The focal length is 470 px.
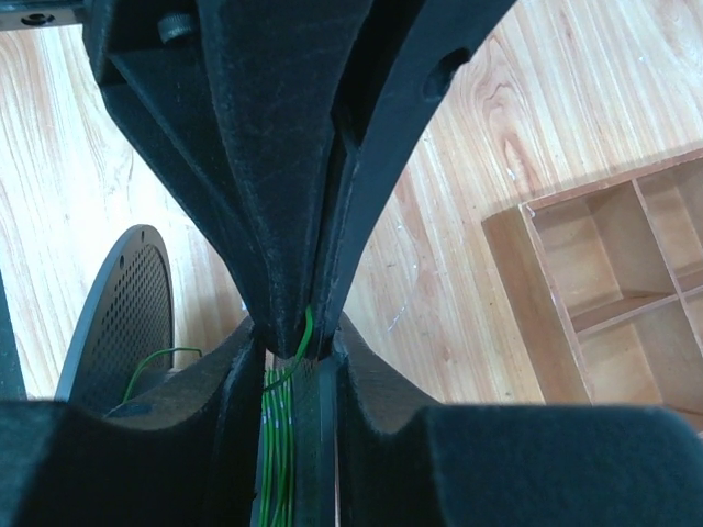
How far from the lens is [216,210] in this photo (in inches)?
4.27

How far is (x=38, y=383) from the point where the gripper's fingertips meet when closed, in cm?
21.6

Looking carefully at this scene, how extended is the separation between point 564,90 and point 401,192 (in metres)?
0.164

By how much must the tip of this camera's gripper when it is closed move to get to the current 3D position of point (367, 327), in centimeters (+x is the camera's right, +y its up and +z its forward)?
(2.7, -2.4, 17.2)

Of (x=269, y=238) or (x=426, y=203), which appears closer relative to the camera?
(x=269, y=238)

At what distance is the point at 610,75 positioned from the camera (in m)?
0.396

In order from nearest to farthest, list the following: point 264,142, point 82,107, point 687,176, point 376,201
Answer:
point 264,142 < point 376,201 < point 82,107 < point 687,176

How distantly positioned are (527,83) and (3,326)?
407 mm

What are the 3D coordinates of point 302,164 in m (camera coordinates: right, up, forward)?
(-0.008, 0.015, 0.072)

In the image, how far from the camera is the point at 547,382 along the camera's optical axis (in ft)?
1.090

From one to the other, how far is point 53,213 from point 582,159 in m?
0.383

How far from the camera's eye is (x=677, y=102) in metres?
0.407

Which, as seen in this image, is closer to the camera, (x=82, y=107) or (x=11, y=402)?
(x=11, y=402)

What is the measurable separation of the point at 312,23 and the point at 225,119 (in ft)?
0.053

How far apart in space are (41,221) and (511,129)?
13.24 inches

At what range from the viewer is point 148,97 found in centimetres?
8.7

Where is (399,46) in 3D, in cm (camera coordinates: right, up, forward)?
(0.6, 2.9, 6.3)

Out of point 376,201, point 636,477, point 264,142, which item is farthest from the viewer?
point 376,201

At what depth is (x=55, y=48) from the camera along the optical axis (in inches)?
11.76

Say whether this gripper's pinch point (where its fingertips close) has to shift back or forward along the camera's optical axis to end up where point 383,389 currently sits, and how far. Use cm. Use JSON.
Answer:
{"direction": "back", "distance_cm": 6.3}

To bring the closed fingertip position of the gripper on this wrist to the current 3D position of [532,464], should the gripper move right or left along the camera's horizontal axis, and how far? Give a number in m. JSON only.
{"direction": "right", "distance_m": 0.028}

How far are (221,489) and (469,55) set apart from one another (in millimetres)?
81

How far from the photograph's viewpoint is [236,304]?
0.992 ft

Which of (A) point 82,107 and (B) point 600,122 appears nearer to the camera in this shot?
(A) point 82,107

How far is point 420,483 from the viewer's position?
0.125ft

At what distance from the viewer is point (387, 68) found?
0.217 feet

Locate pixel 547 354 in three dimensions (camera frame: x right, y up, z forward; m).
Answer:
(0.129, -0.060, 0.322)
